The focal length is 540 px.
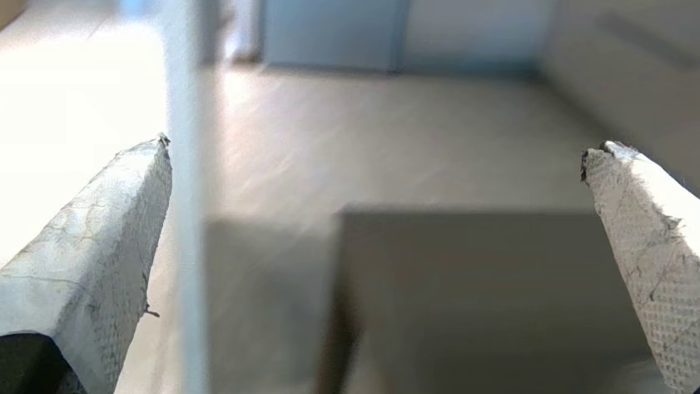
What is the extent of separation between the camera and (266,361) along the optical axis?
1.117 m

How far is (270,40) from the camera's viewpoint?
237.2 centimetres

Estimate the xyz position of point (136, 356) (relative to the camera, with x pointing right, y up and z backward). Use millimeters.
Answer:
(-433, -321, -1076)

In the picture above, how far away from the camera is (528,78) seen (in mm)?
2732

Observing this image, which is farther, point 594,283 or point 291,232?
point 291,232

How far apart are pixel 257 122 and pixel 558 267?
1.580 meters

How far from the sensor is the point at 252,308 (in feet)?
4.042

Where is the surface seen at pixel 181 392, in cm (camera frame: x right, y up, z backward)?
(-32.6, -37.6, -102.6)

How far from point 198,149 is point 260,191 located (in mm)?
932

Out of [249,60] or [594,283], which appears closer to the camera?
[594,283]

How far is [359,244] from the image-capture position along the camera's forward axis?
22.42 inches

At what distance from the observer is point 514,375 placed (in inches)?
17.66

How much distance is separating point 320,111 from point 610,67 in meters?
1.171

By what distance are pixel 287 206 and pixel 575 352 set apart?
3.853 feet

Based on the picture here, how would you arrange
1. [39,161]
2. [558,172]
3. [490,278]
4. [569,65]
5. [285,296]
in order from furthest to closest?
[569,65] → [558,172] → [39,161] → [285,296] → [490,278]

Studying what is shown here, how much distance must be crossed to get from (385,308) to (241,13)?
213.4 cm

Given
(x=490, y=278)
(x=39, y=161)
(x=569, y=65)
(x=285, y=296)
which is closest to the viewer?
(x=490, y=278)

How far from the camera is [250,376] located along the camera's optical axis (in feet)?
3.537

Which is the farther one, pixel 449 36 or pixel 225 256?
pixel 449 36

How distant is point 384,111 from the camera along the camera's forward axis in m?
2.230

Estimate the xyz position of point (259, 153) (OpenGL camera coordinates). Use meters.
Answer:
(-0.311, 0.148, -1.818)

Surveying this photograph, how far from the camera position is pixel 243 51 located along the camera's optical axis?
2.447m

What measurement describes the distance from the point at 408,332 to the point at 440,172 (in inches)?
56.54
